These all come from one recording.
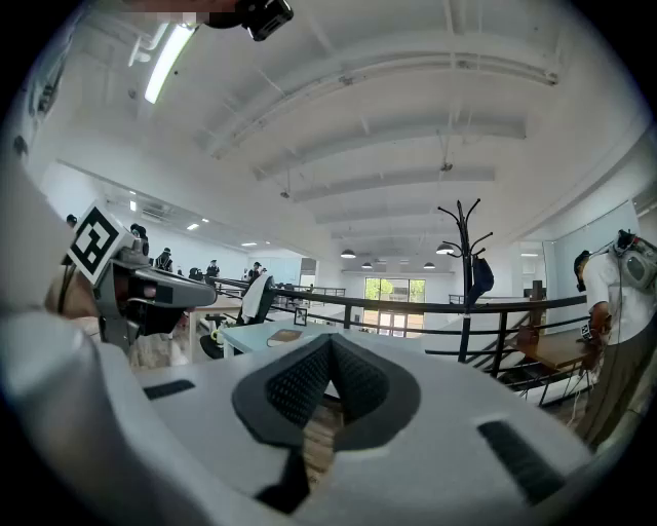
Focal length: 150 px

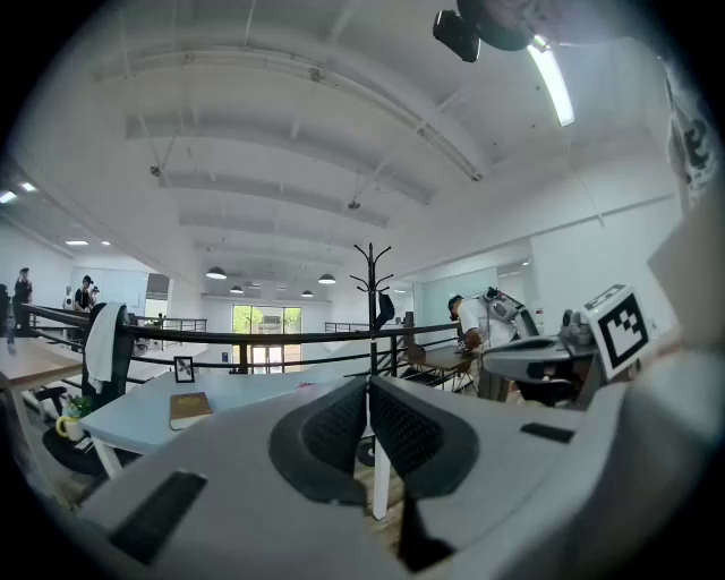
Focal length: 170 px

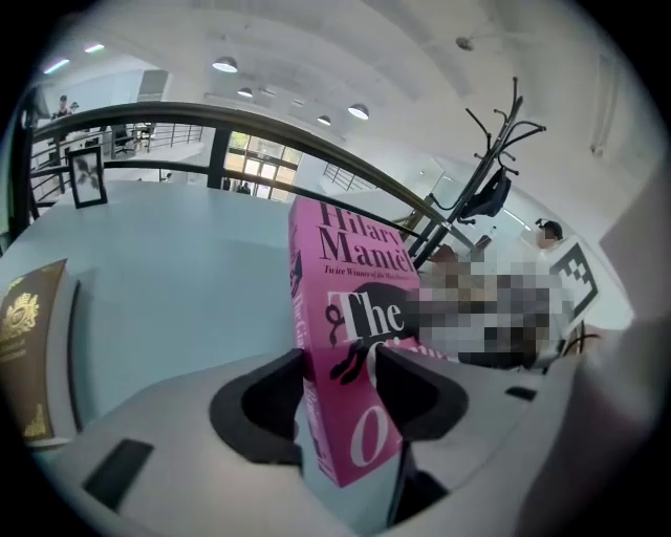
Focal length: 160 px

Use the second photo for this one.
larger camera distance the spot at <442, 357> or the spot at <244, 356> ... the spot at <442, 357>
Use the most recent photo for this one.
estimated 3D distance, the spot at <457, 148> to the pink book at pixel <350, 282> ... 3.88 m
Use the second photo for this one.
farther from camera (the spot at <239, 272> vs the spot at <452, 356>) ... the spot at <239, 272>
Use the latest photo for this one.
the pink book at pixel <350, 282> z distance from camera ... 0.13 m
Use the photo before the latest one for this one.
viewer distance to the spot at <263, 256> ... 5.22 m
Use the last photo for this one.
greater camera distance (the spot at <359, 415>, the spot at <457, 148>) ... the spot at <457, 148>
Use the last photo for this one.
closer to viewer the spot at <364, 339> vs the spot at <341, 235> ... the spot at <364, 339>
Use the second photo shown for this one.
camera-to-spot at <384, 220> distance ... 4.41 m
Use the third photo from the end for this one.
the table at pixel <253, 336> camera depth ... 0.86 m
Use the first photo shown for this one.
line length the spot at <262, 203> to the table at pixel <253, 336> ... 4.03 m
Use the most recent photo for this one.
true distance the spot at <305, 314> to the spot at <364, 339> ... 0.05 m
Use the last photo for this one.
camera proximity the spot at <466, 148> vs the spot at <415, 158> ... the spot at <466, 148>
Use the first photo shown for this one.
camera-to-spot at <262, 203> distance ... 4.03 m
